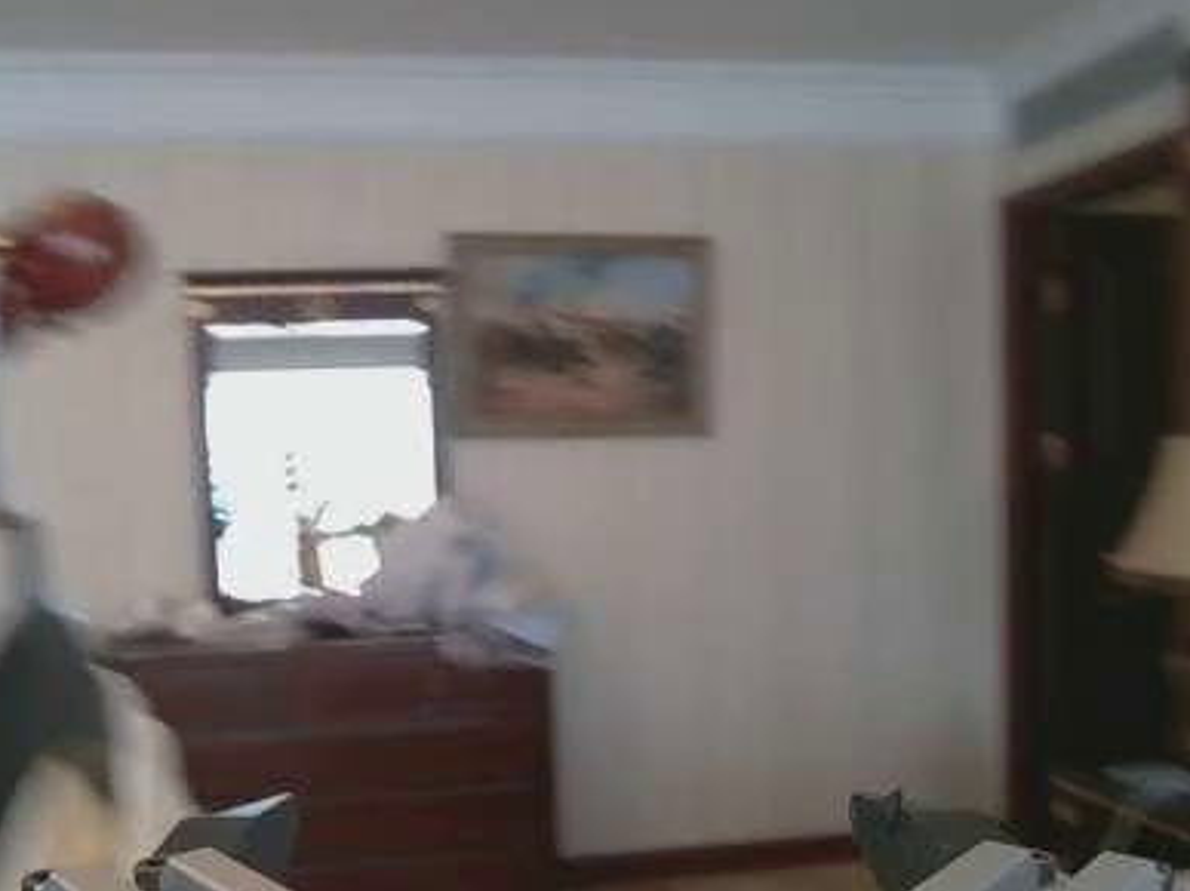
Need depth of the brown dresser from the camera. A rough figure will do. 10 ft
